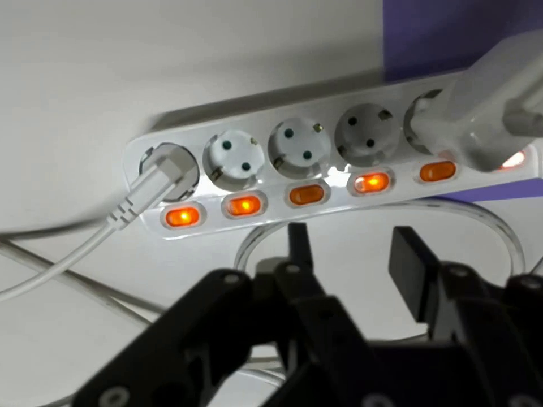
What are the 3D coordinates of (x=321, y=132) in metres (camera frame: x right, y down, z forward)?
(0.032, -0.045, 0.263)

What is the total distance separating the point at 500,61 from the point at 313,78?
118 mm

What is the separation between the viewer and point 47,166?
1.007 feet

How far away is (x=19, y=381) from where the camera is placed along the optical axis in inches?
14.39

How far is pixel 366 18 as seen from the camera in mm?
271

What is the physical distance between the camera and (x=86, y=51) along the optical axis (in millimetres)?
282

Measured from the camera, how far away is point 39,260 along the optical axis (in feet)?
1.08

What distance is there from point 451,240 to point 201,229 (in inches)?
7.35

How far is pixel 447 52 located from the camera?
27.5 cm

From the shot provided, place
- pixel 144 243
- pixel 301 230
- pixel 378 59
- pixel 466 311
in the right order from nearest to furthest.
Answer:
pixel 466 311
pixel 301 230
pixel 378 59
pixel 144 243

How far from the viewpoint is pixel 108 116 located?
294 mm

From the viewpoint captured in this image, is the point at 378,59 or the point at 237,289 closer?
the point at 237,289

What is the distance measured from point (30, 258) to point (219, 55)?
0.21 meters

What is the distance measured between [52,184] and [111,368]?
0.27 metres

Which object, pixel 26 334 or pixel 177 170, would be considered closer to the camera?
pixel 177 170

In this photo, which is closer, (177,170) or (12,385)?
(177,170)

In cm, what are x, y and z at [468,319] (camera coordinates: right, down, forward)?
(4.6, 2.7, 9.5)

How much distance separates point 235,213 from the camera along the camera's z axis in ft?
0.90

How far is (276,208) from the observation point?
10.78 inches

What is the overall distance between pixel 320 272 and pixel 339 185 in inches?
3.48

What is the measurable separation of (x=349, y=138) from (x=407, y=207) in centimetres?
7.4

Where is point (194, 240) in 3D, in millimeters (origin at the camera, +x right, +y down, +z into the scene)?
(-59, 29, 320)

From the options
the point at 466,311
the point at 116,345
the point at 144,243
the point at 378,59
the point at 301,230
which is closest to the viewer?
the point at 466,311
